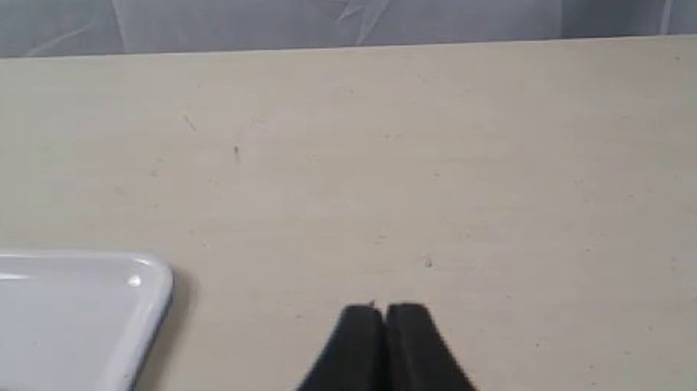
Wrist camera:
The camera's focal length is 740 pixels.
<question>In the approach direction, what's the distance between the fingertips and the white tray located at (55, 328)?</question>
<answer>22.7 cm</answer>
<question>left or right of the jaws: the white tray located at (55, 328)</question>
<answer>left</answer>
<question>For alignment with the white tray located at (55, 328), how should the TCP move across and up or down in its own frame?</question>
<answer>16.6 cm left, then 14.2 cm down</answer>
